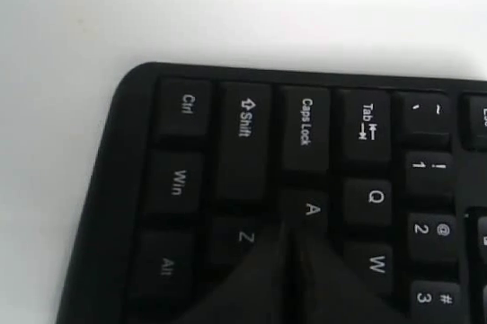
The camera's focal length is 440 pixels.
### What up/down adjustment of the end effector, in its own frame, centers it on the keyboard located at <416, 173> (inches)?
The keyboard located at <416, 173> is 0.8 inches up.

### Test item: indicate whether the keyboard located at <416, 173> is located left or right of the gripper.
Right, that's it.

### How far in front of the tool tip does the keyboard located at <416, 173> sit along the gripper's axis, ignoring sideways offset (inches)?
Estimated 0.9 inches.

